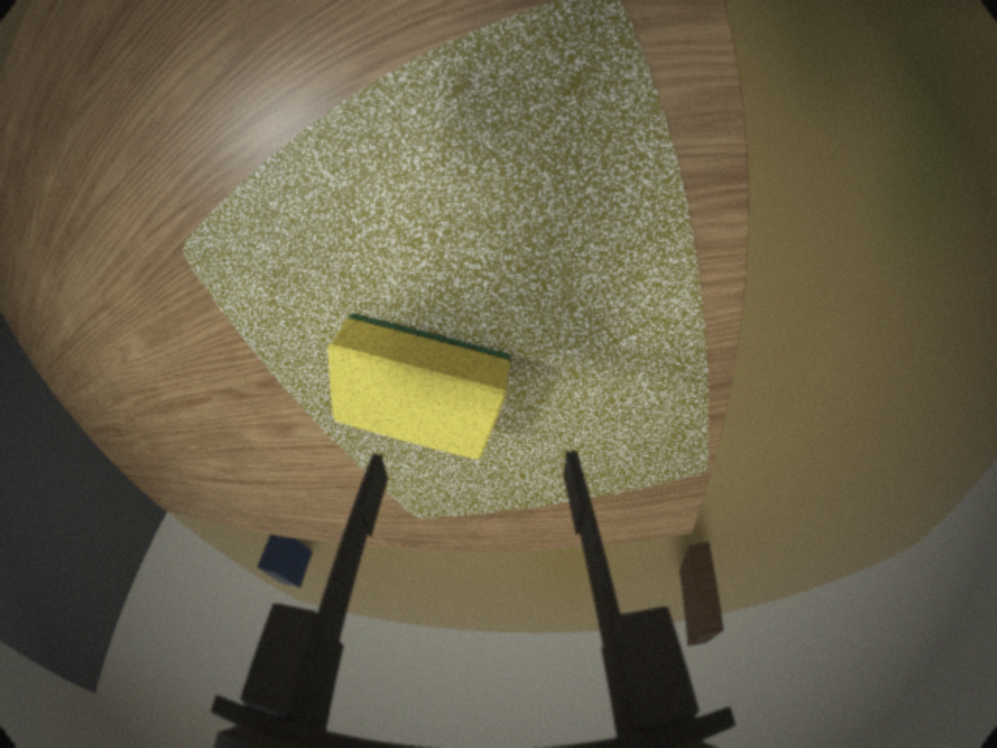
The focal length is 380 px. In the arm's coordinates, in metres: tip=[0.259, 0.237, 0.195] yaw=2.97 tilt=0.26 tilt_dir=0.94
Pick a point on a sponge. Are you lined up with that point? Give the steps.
Sponge: at (416, 385)
Going straight down, the gripper lands at: (499, 315)
Error right in the image ~ -0.046 m
Error up in the image ~ -0.027 m
Image right, in the arm's axes = (cos(yaw), sin(yaw)) = (cos(2.97), sin(2.97)) = (-0.985, 0.171)
Image up, in the arm's axes = (-sin(yaw), cos(yaw)) = (-0.171, -0.985)
Move = error right * image right + error up * image up = -0.046 * (-0.985, 0.171) + (-0.027) * (-0.171, -0.985) = (0.050, 0.019) m
Target = tip + move = (0.259, 0.237) + (0.050, 0.019) = (0.309, 0.256) m
Length of the move = sqrt(0.050**2 + 0.019**2) = 0.053 m
Lined up (within 0.02 m)? 0.053 >= 0.02, so no
